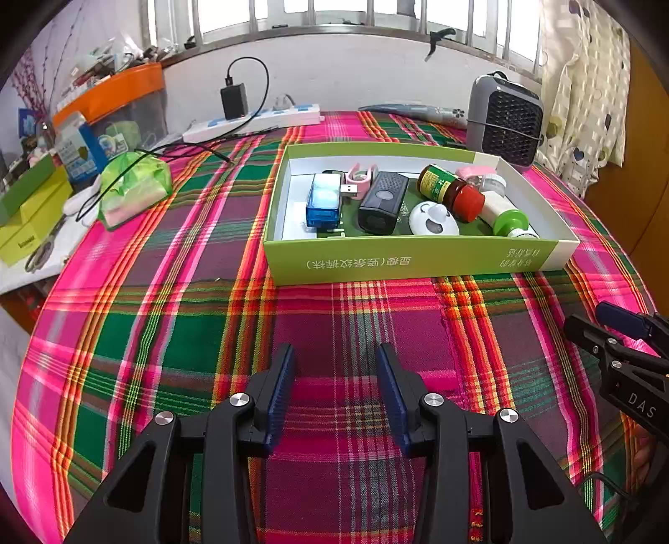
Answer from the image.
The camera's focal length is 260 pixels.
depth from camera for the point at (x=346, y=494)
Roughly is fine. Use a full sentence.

The camera sees the point at (x=346, y=494) at a depth of 8 cm.

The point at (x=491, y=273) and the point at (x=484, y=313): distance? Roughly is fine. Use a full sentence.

From the point at (x=491, y=273) to the point at (x=484, y=313) it is 4 cm.

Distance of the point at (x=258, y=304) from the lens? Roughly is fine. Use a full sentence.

From the lens, the point at (x=258, y=304) is about 15 cm away.

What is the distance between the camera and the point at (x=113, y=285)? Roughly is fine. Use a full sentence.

In camera coordinates, the point at (x=113, y=285) has a depth of 16 cm.

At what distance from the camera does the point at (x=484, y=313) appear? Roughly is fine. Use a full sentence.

The camera is separated from the point at (x=484, y=313) by 14 cm.

